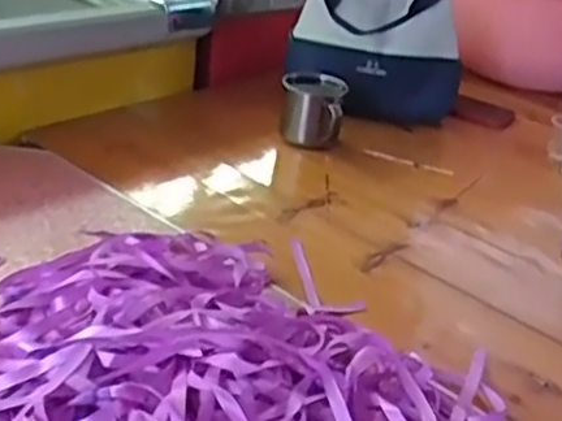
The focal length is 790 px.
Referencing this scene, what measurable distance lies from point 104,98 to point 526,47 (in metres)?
0.754

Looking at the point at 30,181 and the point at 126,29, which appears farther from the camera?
the point at 126,29

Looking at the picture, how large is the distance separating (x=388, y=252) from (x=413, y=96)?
0.383m

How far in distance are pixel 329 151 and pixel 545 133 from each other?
34.9 centimetres

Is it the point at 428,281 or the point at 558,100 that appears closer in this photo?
the point at 428,281

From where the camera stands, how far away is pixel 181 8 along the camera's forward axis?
1.051 metres

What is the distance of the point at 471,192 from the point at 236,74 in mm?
423

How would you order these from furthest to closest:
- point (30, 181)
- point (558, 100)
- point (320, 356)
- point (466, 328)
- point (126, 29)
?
1. point (558, 100)
2. point (126, 29)
3. point (30, 181)
4. point (466, 328)
5. point (320, 356)

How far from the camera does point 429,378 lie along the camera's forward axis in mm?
607

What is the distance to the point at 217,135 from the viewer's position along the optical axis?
3.328ft

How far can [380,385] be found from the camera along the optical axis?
2.036 feet

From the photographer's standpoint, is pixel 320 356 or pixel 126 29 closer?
pixel 320 356

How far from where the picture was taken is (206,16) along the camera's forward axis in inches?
42.83

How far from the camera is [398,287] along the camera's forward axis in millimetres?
749

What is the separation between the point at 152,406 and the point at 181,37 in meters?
0.677

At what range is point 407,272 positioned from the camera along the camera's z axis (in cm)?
77.5

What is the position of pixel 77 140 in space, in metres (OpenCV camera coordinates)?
(-0.248, -0.085, 0.969)

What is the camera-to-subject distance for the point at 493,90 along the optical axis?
4.326ft

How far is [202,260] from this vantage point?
29.12 inches

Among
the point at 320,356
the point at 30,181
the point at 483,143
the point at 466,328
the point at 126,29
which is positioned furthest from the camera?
the point at 483,143

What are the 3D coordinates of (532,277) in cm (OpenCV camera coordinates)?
(25.3, 6.7, 79.7)

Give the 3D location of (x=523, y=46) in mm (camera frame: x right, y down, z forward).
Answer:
(419, -284, 1372)

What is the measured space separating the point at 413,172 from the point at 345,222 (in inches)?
7.57
